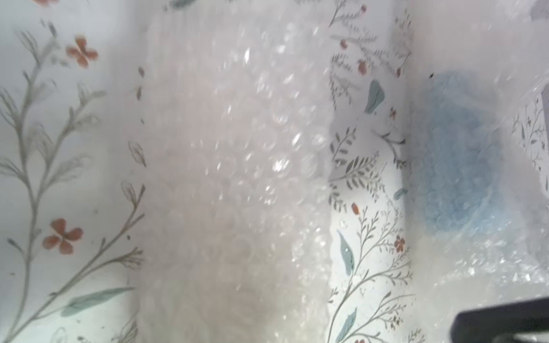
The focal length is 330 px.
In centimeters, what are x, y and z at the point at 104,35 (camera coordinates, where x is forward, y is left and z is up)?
(13.9, 7.6, 5.6)

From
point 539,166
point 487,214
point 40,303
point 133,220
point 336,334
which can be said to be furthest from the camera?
point 539,166

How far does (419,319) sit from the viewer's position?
0.908 feet

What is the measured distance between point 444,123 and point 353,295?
0.150 metres

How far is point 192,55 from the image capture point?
0.410 feet

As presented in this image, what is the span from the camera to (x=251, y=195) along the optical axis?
0.125m

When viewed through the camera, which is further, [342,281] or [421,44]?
[421,44]

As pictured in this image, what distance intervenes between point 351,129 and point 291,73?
0.391 ft

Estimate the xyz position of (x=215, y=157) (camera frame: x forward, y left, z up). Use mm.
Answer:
(124, 23, 5)

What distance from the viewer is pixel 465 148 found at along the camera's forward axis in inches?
10.53

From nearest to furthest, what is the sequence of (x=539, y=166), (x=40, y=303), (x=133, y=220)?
(x=40, y=303), (x=133, y=220), (x=539, y=166)

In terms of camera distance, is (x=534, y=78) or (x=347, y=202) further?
(x=534, y=78)

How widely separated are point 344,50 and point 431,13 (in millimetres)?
116

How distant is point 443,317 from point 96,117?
0.277m

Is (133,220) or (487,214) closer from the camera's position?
(133,220)

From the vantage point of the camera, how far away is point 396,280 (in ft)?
0.865

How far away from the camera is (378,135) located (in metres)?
0.259

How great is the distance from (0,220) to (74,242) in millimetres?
26

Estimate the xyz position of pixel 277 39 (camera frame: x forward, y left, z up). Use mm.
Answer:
(128, 0, 48)

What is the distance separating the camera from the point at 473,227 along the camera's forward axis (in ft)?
0.834

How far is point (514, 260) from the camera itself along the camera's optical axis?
0.243 m

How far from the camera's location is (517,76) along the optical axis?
10.95 inches
